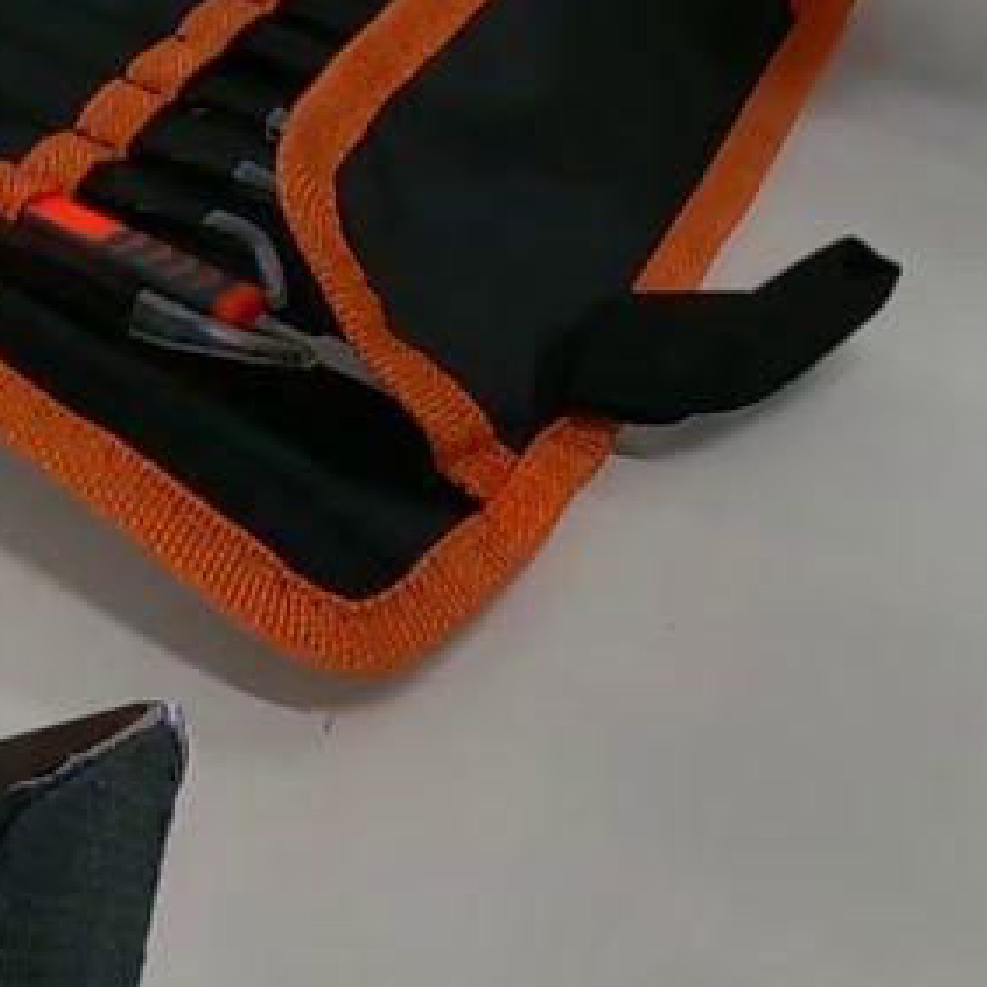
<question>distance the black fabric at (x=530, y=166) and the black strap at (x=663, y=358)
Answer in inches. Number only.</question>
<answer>1.8</answer>
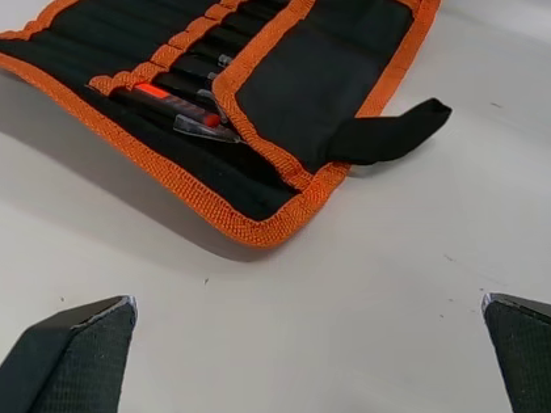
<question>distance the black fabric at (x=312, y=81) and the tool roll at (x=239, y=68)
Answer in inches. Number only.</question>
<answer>1.2</answer>
